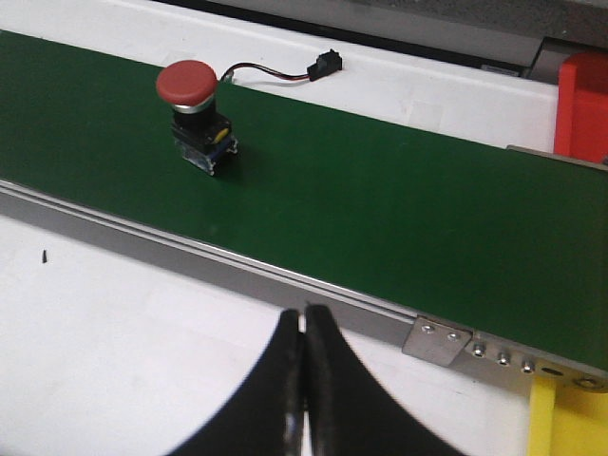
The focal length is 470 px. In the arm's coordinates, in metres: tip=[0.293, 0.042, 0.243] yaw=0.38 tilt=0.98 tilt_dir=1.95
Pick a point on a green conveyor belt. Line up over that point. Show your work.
Green conveyor belt: pixel (480, 237)
Going straight down, the gripper lands at: (316, 454)
Offset right in the image ~ 0.112 m
Offset up in the image ~ 0.127 m
Image right, in the arm's axes = (cos(yaw), sin(yaw)) = (cos(0.38), sin(0.38)) = (0.929, 0.371)
Image up, in the arm's axes = (-sin(yaw), cos(yaw)) = (-0.371, 0.929)
Move = offset right * image right + offset up * image up = 0.112 * (0.929, 0.371) + 0.127 * (-0.371, 0.929) = (0.057, 0.160) m
New position = tip + move = (0.293, 0.042) + (0.057, 0.160) = (0.350, 0.202) m
Length of the move = sqrt(0.057**2 + 0.160**2) = 0.170 m
Lined up before moving (within 0.02 m)? 0.170 >= 0.02, so no
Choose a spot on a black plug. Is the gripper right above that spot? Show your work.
Black plug: pixel (328, 64)
Going straight down, the gripper lands at: (316, 454)
Offset right in the image ~ 0.024 m
Offset up in the image ~ 0.376 m
Image right, in the arm's axes = (cos(yaw), sin(yaw)) = (cos(0.38), sin(0.38)) = (0.929, 0.371)
Image up, in the arm's axes = (-sin(yaw), cos(yaw)) = (-0.371, 0.929)
Move = offset right * image right + offset up * image up = 0.024 * (0.929, 0.371) + 0.376 * (-0.371, 0.929) = (-0.117, 0.358) m
New position = tip + move = (0.293, 0.042) + (-0.117, 0.358) = (0.176, 0.400) m
Length of the move = sqrt((-0.117)**2 + 0.358**2) = 0.377 m
Lined up (within 0.02 m)? 0.377 >= 0.02, so no
